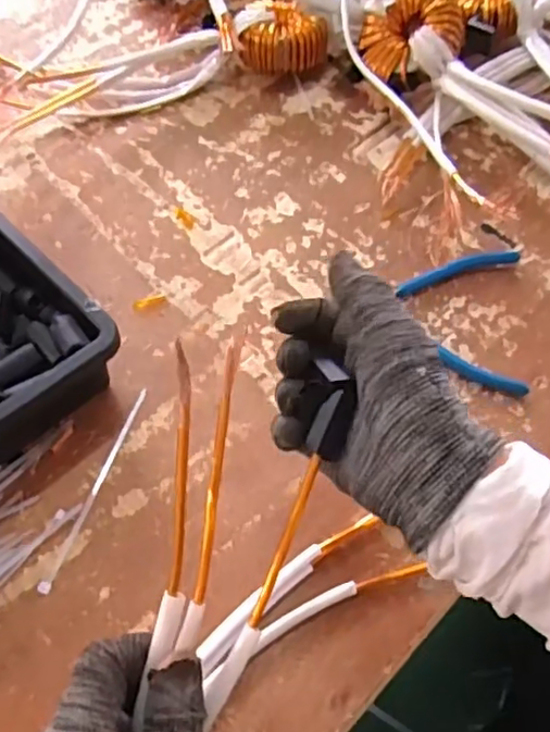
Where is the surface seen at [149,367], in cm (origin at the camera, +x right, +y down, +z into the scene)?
(-9.0, 0.1, 48.7)

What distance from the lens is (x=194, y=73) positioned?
0.65 meters

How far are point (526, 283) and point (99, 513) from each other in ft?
1.19

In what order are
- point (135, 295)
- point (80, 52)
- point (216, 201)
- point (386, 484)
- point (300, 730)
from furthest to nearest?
point (80, 52)
point (216, 201)
point (135, 295)
point (300, 730)
point (386, 484)

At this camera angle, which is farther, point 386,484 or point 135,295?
point 135,295

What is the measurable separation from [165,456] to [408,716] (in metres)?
0.82

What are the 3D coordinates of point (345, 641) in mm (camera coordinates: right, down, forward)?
(41, 160, 388)

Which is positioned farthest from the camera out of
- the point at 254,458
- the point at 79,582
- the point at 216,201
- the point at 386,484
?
the point at 216,201

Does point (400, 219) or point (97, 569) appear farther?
point (400, 219)

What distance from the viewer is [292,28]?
622 millimetres

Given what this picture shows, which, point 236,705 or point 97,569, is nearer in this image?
point 236,705

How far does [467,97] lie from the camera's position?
0.59 meters

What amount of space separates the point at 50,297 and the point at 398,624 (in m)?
0.31

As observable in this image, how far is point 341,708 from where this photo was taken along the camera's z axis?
368 mm

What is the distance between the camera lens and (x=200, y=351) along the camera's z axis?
1.619ft

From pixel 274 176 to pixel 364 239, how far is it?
0.342 ft

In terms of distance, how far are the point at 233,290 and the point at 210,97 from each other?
231 mm

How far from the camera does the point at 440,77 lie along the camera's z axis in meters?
0.59

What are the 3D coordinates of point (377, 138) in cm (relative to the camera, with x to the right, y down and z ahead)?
(9.4, -20.7, 62.0)

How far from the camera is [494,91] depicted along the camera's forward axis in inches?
22.56

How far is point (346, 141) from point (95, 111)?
234 mm

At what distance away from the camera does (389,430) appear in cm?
28.6

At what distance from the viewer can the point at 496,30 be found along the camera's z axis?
646 millimetres
